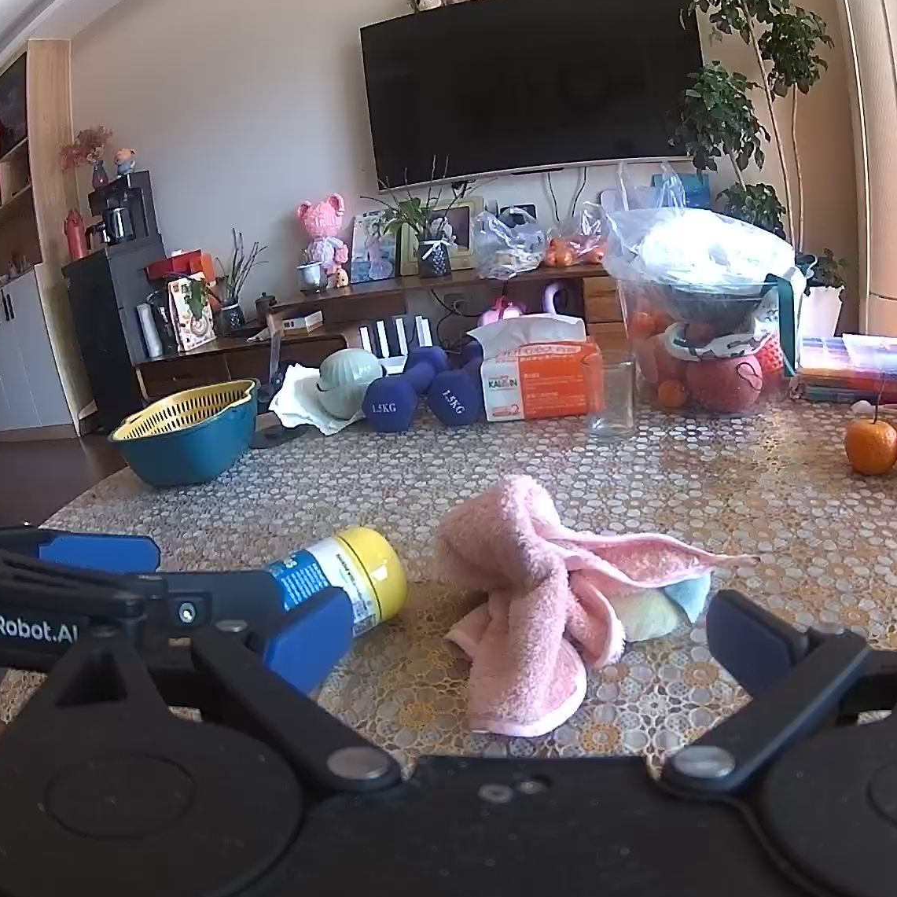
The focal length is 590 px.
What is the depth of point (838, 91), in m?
1.400
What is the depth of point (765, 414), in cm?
59.6
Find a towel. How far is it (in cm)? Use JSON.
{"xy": [523, 567], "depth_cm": 29.4}
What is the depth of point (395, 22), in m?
1.651
